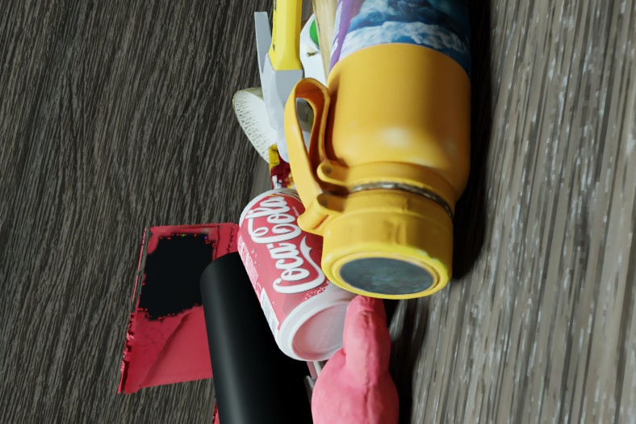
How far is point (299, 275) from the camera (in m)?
0.438
